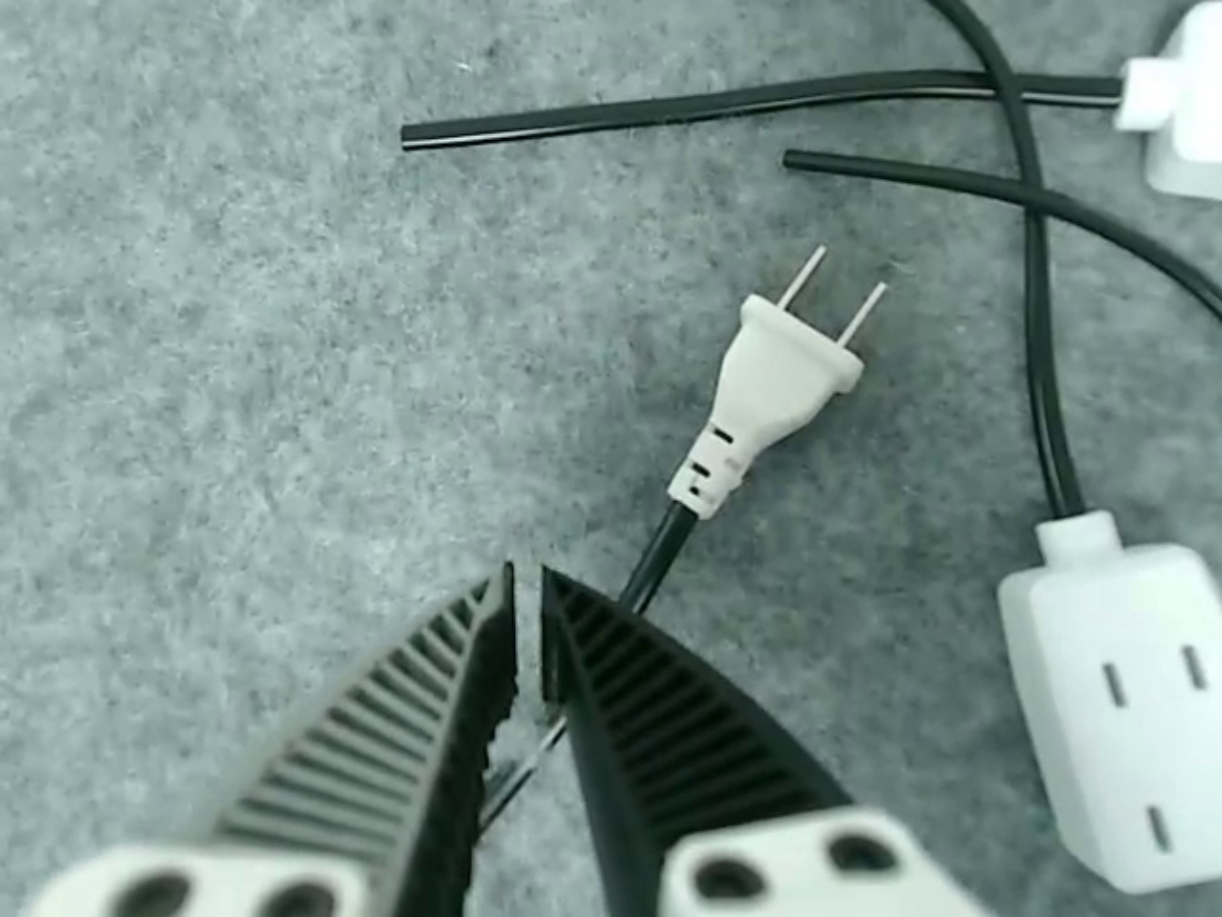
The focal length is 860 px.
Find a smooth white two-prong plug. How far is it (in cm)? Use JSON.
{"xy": [783, 371], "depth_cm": 15.2}
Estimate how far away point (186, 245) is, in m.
0.186
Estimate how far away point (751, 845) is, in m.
0.072
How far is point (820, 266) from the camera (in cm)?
16.5
